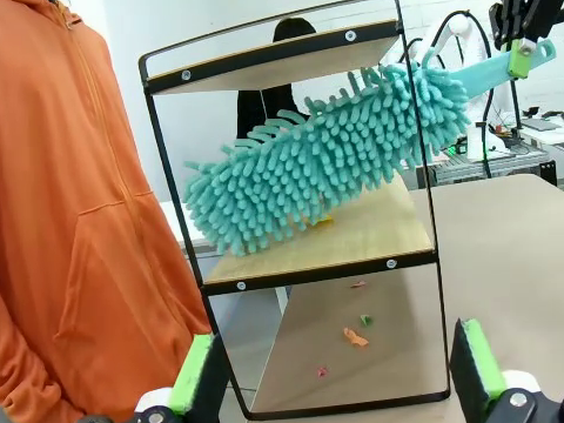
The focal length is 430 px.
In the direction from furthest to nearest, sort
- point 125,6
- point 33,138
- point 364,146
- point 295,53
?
point 125,6
point 33,138
point 364,146
point 295,53

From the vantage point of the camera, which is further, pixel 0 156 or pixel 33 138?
pixel 33 138

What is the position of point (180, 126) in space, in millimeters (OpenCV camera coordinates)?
(-634, -527, 2560)

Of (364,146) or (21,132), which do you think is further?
(21,132)

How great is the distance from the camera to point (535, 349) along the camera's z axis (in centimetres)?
38.7

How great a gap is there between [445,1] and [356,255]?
11.932 ft

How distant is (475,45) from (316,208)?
1.746 meters

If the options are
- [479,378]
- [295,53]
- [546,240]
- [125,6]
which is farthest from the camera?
[125,6]

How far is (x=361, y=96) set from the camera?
368 millimetres

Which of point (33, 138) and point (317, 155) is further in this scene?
point (33, 138)

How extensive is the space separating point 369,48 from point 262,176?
0.146 metres

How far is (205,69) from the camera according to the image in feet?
1.017

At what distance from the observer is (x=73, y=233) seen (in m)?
0.511

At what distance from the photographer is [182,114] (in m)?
2.636

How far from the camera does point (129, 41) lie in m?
2.145

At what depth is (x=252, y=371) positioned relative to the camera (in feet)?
6.168

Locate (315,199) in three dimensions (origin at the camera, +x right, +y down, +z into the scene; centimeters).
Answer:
(3.1, -1.1, 39.2)

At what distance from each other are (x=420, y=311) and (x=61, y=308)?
0.472 m

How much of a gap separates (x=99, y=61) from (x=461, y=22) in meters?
1.685

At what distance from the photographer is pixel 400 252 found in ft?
1.089

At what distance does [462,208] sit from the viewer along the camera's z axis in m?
0.869

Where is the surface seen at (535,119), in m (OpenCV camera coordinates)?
(1.544, -0.568, 2.240)

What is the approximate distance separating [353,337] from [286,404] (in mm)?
133
